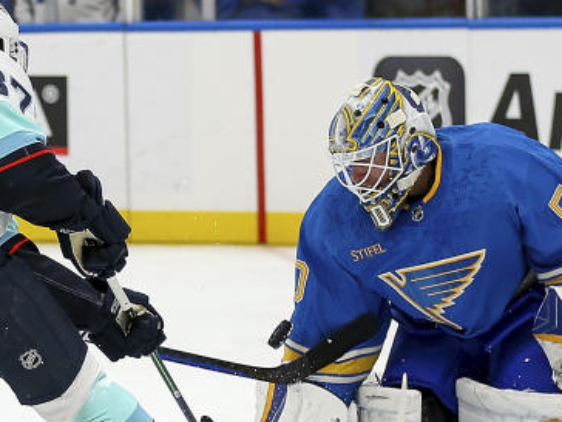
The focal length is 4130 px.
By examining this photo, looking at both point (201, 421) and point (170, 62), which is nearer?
point (201, 421)

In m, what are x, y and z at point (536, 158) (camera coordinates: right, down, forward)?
(0.44, -0.09, 7.06)

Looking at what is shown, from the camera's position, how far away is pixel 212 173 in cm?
1505

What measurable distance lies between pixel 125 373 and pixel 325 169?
4432 mm

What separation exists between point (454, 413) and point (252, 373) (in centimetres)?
43

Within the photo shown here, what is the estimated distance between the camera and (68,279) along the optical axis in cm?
632

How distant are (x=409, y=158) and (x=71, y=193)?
975 millimetres

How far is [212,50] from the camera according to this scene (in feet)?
49.2

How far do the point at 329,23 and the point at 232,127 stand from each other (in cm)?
52

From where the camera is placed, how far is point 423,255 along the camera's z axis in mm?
7044

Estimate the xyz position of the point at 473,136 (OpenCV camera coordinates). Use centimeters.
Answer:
(33, -13, 718)

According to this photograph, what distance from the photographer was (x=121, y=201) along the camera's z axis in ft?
50.2

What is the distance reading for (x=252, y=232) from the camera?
15021 millimetres

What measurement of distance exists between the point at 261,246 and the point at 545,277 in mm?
7922

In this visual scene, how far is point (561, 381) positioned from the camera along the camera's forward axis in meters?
7.02

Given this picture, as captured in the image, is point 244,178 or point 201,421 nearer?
point 201,421

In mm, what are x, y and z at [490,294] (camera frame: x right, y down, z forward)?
(358, 143, 7091)

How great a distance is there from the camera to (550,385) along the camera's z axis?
709 centimetres

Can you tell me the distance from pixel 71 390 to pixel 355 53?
8635 millimetres

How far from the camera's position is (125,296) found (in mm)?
6588
